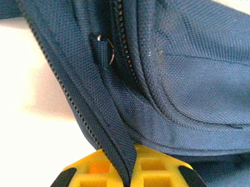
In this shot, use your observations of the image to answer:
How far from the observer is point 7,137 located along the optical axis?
118 mm

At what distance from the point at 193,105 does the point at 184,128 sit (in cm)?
1.8

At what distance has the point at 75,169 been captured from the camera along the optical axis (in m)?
0.06

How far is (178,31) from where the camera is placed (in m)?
0.10

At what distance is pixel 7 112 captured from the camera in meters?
0.12

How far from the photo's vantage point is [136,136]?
0.10 meters

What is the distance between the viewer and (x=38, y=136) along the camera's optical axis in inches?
4.99

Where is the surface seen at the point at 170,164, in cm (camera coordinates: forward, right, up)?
(6.4, 1.9, -3.0)

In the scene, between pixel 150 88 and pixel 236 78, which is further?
pixel 236 78

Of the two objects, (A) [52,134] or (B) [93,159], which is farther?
(A) [52,134]

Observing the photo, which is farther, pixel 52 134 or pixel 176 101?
pixel 52 134

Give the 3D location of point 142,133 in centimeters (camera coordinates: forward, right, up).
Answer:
(10.1, 1.1, -2.6)

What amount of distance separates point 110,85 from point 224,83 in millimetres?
88

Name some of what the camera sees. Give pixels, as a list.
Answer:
- small metal ring (109,52)

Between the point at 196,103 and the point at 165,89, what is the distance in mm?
29

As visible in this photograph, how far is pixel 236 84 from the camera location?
4.72 inches

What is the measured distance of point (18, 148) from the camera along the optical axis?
122mm
